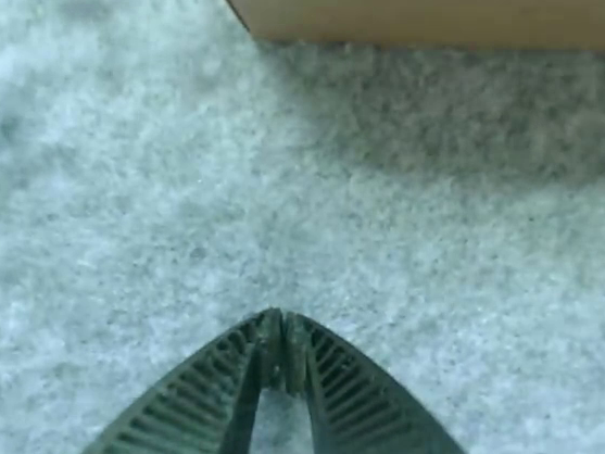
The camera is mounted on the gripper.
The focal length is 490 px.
The camera is separated from the spot at column 504, row 79 by 11.2 cm.
From the lens, the spot at column 298, row 333 is about 10.9 cm away.
Seen from the camera, the spot at column 437, row 101 lies at a depth of 11.4 cm.
A straight line from the spot at column 100, row 138 to the spot at column 128, row 389 would be 6.4 cm long.
